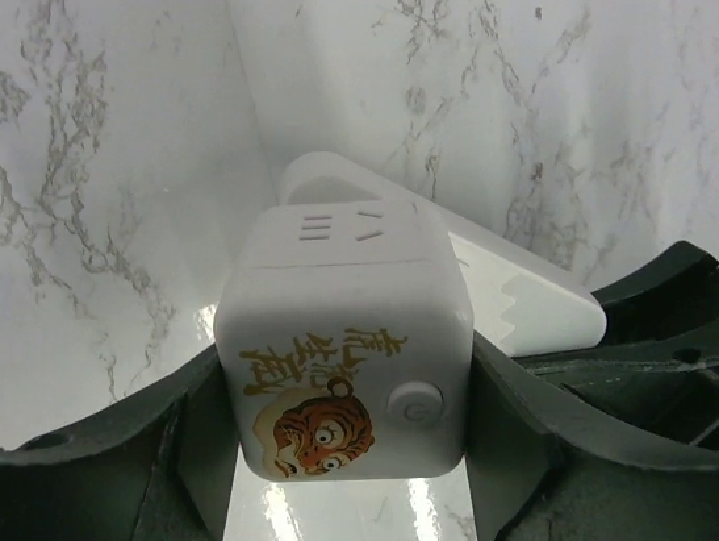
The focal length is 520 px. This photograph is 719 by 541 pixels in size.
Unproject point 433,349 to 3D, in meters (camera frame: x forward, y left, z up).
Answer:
(0.108, -0.015, -0.016)

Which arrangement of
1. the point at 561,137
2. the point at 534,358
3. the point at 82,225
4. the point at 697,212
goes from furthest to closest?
the point at 697,212 > the point at 561,137 > the point at 534,358 > the point at 82,225

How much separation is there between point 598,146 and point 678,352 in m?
0.18

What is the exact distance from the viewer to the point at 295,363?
0.11 m

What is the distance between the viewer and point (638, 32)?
330mm

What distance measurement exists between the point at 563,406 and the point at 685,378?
137 mm

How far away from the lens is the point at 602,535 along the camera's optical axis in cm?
6.1

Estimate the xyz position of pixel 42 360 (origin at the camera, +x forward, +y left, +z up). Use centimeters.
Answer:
(17.2, 10.8, -3.0)

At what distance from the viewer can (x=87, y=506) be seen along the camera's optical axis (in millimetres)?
60

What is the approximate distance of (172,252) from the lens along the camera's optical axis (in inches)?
7.51

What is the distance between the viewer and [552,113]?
0.30 meters

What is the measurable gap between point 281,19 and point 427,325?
5.89 inches

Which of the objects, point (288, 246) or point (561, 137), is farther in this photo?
point (561, 137)

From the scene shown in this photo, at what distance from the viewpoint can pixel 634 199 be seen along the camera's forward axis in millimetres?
361

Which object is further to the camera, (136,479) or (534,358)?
(534,358)

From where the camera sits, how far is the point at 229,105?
0.635 ft

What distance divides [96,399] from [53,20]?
127mm
